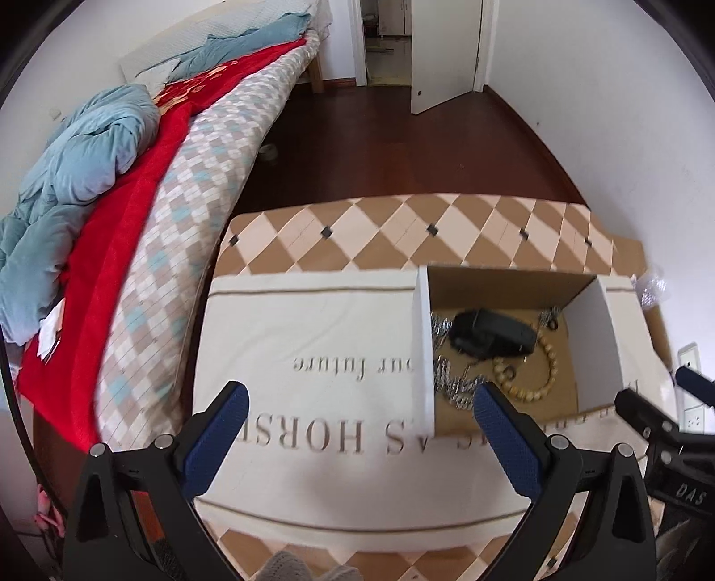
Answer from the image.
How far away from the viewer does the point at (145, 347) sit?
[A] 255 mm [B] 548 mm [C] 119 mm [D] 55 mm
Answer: A
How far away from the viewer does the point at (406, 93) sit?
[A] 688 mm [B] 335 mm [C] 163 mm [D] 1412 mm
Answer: D
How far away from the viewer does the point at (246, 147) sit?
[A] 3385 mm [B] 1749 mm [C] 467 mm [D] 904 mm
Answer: C
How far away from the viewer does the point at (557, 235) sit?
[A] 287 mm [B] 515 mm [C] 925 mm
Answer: A
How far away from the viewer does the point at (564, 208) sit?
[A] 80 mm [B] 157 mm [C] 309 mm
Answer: C
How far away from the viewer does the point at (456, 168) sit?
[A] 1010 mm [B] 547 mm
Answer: A
